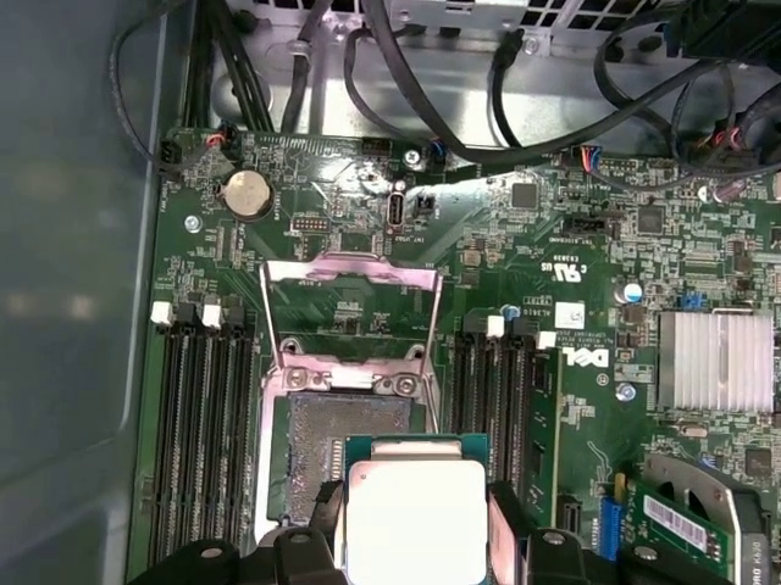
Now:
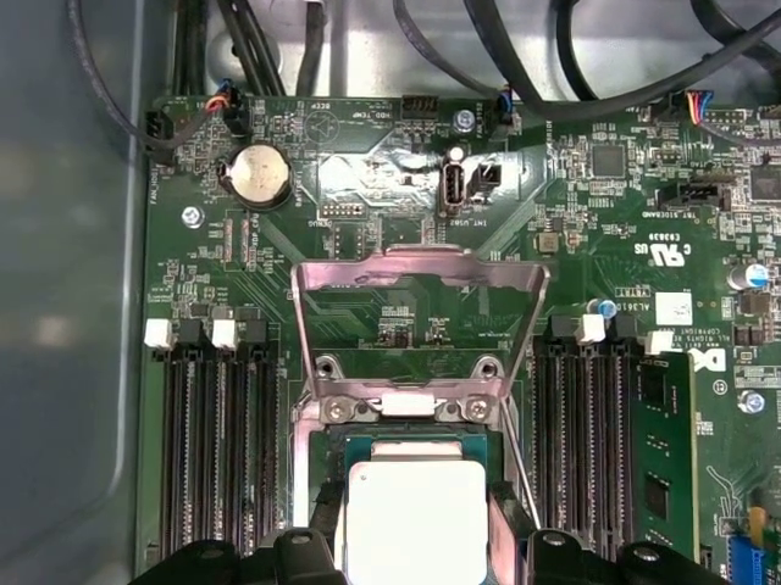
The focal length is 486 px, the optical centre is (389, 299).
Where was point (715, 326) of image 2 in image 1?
[602, 330]
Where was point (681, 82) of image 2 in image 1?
[583, 136]
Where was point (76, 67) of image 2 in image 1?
[111, 111]
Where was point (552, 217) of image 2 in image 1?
[476, 238]
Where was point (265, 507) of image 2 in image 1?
[237, 453]
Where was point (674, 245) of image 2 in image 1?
[573, 265]
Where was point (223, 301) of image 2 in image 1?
[214, 291]
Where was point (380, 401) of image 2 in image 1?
[330, 375]
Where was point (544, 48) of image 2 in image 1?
[484, 100]
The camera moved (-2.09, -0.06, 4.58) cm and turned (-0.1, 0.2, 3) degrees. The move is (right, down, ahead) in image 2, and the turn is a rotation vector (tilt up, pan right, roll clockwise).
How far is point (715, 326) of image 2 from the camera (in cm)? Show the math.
Match in image 1: (602, 330)
Lens distortion: small
Corrected for the turn = (602, 330) rotated by (0.1, -0.2, -3) degrees = (601, 318)
Parallax in x = 601 - 715 = -114 px
Pixels from centre = 601 - 389 = 212 px
Depth = (focal length * move right - pixels from centre * move ahead) / parallax = (486 * (-2.09) - 212 * 4.58) / (-114) = (-1015.74 - 970.96) / (-114) = -1986.7 / (-114) = 17.4 cm
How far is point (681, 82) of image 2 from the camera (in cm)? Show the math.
Match in image 1: (583, 136)
Lens distortion: small
Corrected for the turn = (583, 136) rotated by (0.1, -0.2, -3) degrees = (572, 125)
Parallax in x = 572 - 681 = -109 px
Pixels from centre = 572 - 389 = 183 px
Depth = (focal length * move right - pixels from centre * move ahead) / parallax = (486 * (-2.09) - 183 * 4.58) / (-109) = (-1015.74 - 838.14) / (-109) = -1853.88 / (-109) = 17.0 cm
